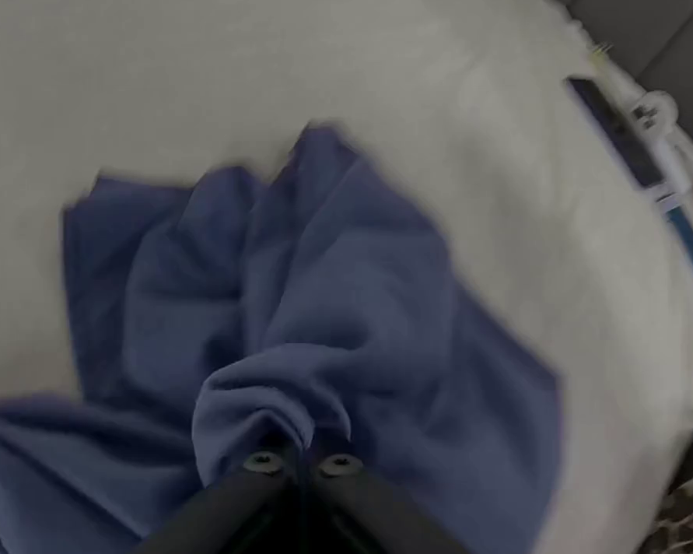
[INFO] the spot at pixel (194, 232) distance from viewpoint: 179 mm
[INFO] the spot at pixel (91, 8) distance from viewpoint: 240 mm
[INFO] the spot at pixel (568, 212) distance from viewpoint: 333 mm
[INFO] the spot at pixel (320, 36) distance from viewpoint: 314 mm
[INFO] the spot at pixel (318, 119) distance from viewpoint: 268 mm
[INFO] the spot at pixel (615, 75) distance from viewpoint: 501 mm
